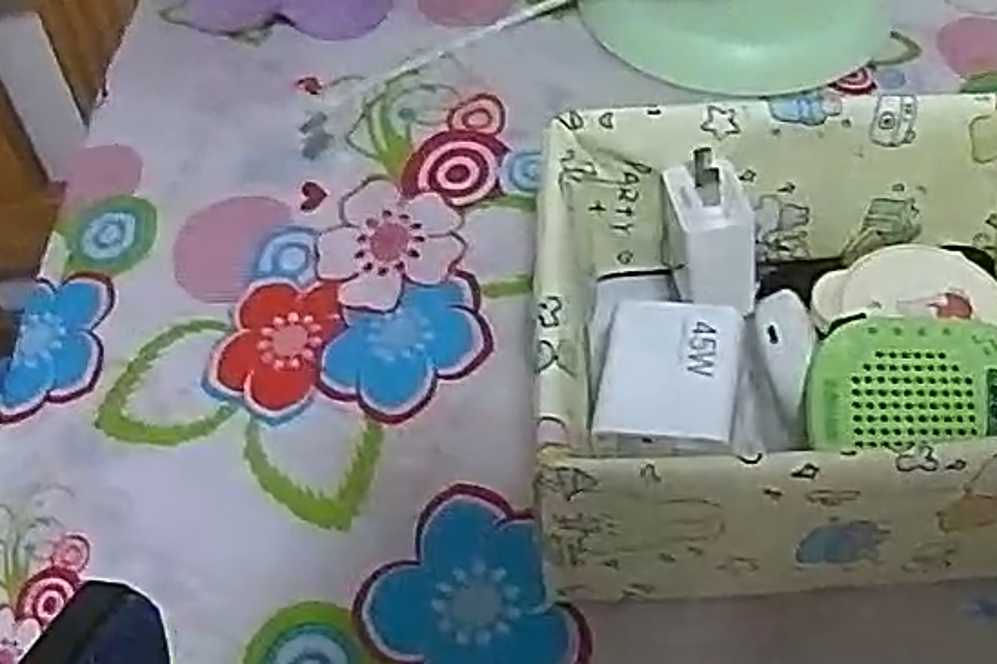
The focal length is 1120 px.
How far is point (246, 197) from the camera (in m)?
0.517
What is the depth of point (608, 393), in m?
0.371
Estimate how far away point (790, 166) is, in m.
0.425
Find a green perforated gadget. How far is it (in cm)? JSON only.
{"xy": [890, 379], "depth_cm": 38.8}
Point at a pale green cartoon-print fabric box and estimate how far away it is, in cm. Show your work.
Pixel: (841, 173)
Edge pixels: (824, 93), (855, 584)
Apparent span = √((855 − 824)² + (584 − 93)²) = 492 px
Real span ≈ 17.8 cm
Distance = focal length × real span ÷ apparent span = 1120 × 17.8 ÷ 492 = 40.5 cm
